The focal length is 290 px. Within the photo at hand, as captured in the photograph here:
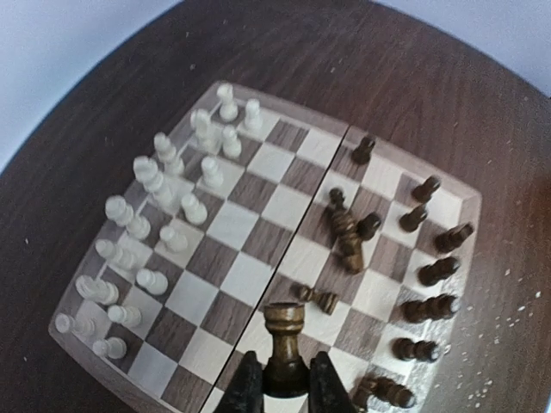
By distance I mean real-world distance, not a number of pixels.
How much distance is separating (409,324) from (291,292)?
0.295ft

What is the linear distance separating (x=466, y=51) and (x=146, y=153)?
1.639ft

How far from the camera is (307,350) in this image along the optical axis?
0.180 metres

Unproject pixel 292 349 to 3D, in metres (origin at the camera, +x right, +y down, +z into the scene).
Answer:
(0.003, 0.043, 0.086)

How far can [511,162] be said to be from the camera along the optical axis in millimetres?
278

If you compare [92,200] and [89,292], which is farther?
[92,200]

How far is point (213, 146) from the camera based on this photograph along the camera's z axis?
0.777 ft

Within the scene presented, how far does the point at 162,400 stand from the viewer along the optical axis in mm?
161

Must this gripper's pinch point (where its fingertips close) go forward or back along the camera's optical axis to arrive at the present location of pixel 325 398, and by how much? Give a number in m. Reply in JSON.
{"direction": "back", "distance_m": 0.029}

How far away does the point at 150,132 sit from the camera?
10.85 inches

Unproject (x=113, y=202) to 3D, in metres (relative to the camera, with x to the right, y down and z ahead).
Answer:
(-0.110, -0.008, 0.165)

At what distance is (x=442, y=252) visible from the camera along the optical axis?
8.11 inches

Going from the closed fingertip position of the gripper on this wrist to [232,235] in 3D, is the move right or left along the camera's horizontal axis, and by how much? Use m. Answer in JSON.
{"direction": "left", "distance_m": 0.038}

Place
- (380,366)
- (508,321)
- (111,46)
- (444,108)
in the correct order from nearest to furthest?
(380,366)
(508,321)
(444,108)
(111,46)

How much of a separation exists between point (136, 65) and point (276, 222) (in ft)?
0.993

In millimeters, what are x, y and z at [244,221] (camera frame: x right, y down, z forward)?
(-29, 5, 213)

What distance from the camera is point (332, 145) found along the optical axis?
241mm

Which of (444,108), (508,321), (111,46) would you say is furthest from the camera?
(111,46)

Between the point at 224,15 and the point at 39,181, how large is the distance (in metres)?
0.351

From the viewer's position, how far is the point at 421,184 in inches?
8.62

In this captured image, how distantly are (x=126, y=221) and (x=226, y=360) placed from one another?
0.380 feet

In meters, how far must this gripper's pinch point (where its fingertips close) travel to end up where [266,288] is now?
0.102

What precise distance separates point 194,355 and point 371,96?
308mm

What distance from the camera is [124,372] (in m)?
0.166

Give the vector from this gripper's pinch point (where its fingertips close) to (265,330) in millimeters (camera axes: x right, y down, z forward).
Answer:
(-13, 25, 90)

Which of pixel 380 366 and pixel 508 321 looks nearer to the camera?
pixel 380 366

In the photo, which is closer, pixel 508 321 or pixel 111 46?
pixel 508 321
